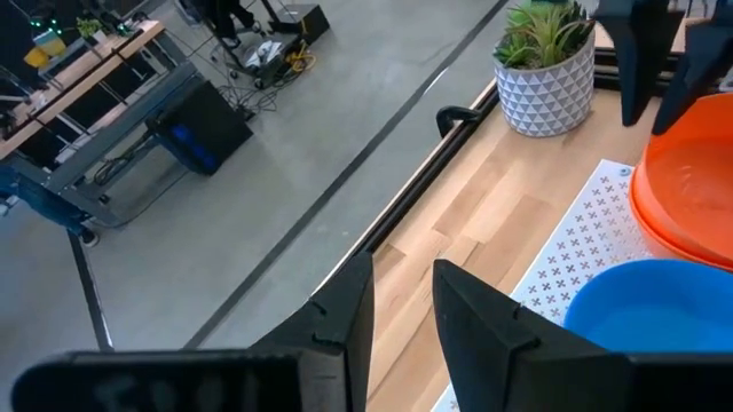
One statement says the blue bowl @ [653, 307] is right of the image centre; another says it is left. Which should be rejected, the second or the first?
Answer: the second
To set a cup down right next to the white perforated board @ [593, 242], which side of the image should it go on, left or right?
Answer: right
